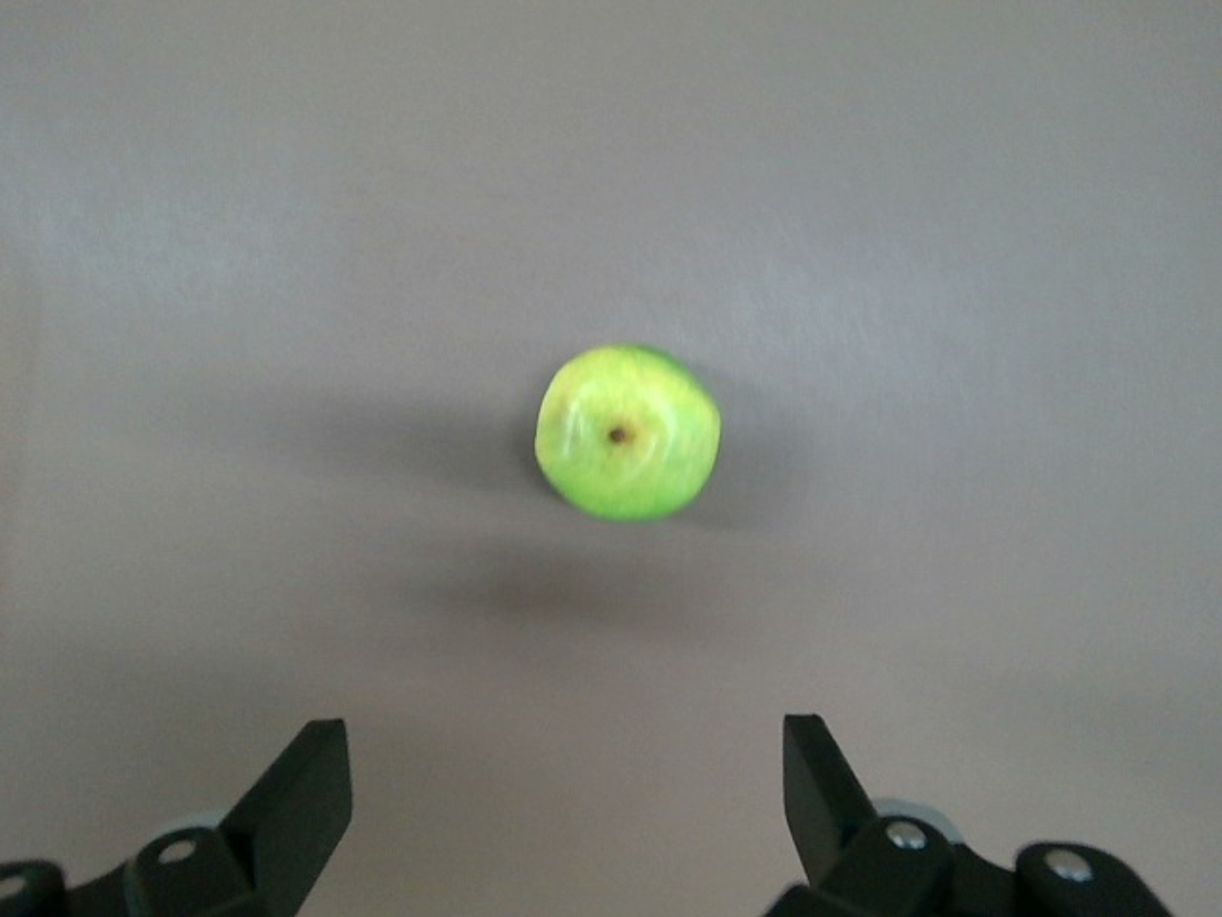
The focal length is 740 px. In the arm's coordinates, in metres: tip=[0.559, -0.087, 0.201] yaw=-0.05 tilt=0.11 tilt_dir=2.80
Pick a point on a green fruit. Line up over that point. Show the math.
Green fruit: at (631, 425)
Spot straight below the gripper: (635, 547)
Gap right in the picture ≈ 0.005 m
Gap up in the picture ≈ 0.063 m
Picture right, in the arm's axes = (cos(yaw), sin(yaw)) = (cos(-0.05), sin(-0.05)) = (0.999, -0.050)
Picture up, in the arm's axes = (-sin(yaw), cos(yaw)) = (0.050, 0.999)
Move = gap right · picture right + gap up · picture up = 0.005 · (0.999, -0.050) + 0.063 · (0.050, 0.999) = (0.008, 0.063) m
Goal = tip + move = (0.559, -0.087) + (0.008, 0.063) = (0.567, -0.024) m
Length of the move = √(0.008² + 0.063²) = 0.064 m
Already lined up (within 0.02 m)? 0.064 ≥ 0.02, so no
